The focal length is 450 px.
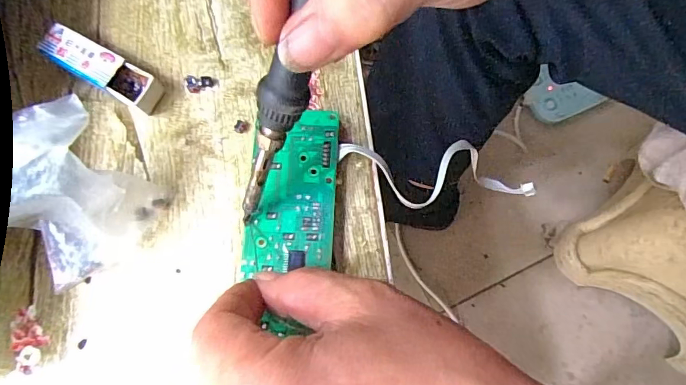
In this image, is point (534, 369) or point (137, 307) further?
point (534, 369)

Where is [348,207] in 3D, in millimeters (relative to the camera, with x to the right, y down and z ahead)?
(3, 8, 251)

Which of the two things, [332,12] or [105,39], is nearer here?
[332,12]

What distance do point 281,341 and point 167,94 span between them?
0.617 feet

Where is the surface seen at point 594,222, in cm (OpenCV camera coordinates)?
(37.4, 4.5, 66.8)

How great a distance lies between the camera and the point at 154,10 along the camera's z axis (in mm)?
284

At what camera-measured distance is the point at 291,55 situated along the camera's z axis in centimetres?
15.3

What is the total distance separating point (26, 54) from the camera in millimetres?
273

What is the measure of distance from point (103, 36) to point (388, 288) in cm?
24.3

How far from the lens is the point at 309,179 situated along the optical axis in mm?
245

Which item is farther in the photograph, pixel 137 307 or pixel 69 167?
pixel 137 307

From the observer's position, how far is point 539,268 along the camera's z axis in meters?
0.717

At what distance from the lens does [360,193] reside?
9.98 inches

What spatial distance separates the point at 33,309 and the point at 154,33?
17.3 centimetres

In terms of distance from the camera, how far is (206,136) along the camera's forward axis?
10.32 inches

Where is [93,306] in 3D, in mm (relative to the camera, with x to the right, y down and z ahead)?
(-131, 60, 236)

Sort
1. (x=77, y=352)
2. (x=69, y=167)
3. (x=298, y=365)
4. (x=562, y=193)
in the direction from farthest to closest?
1. (x=562, y=193)
2. (x=77, y=352)
3. (x=69, y=167)
4. (x=298, y=365)

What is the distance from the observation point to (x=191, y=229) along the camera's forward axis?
24.8 centimetres

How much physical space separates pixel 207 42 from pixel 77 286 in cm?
15.9

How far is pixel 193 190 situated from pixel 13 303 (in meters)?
0.108

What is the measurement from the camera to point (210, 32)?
0.281 m

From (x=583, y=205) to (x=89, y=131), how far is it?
74.2 cm

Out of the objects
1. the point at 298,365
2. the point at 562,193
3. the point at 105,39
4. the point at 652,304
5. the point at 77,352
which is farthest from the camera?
the point at 562,193
